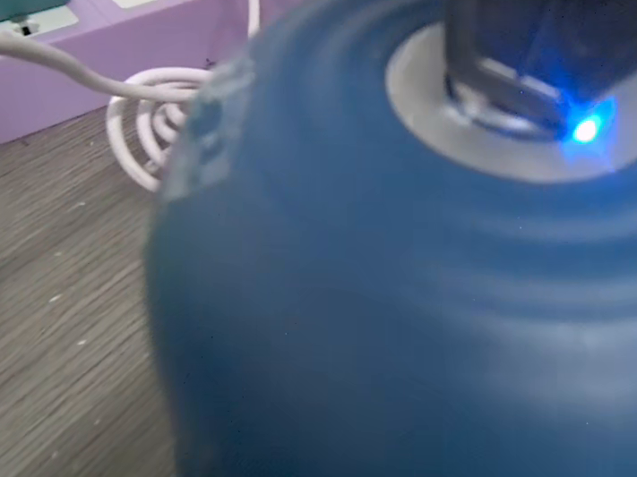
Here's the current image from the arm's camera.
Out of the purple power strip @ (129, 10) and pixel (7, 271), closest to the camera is pixel (7, 271).
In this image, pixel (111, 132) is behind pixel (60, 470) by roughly 6 centimetres.
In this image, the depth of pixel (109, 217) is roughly 21 centimetres.
